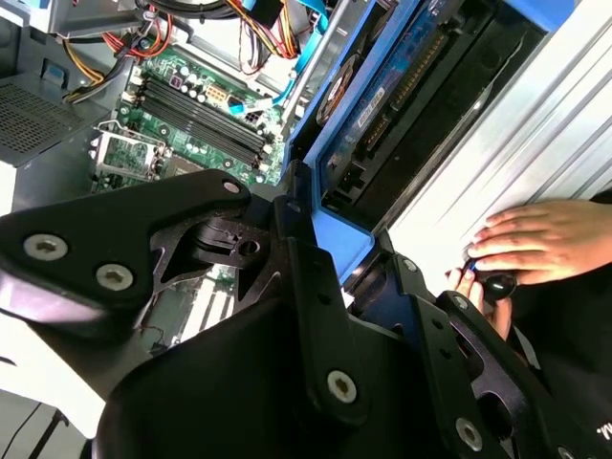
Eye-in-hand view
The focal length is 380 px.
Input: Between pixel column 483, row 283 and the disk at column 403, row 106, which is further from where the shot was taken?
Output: pixel column 483, row 283
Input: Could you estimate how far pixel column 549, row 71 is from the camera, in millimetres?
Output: 375 mm
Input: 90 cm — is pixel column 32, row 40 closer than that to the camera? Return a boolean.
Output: true
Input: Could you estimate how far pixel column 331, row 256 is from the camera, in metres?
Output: 0.098 m
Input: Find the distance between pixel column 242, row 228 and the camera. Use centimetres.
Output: 10.7 cm
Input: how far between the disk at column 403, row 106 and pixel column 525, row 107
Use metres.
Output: 0.350 m
